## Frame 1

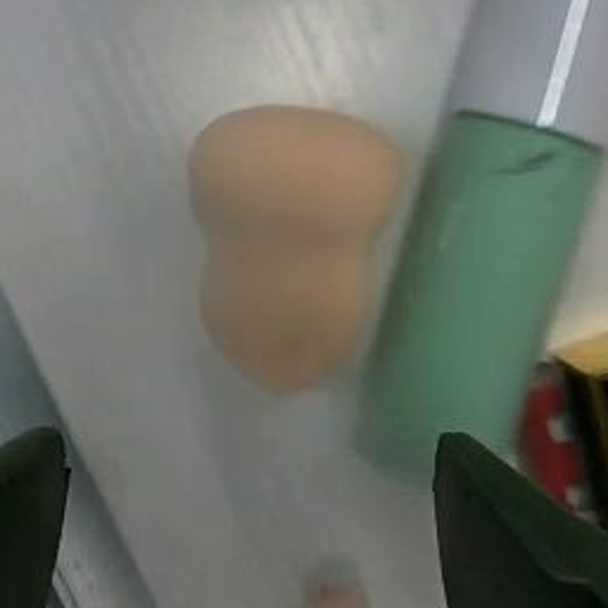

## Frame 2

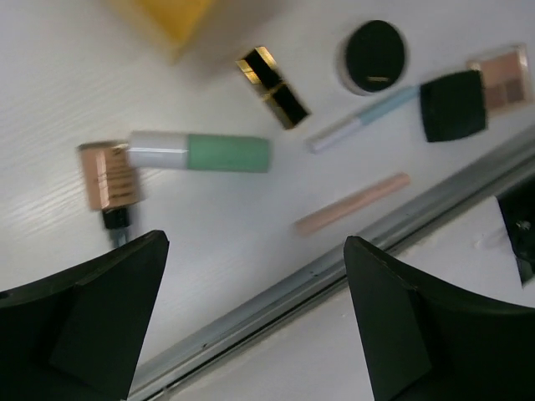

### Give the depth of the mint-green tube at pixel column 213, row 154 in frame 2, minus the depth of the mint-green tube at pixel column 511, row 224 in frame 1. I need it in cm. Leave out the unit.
10

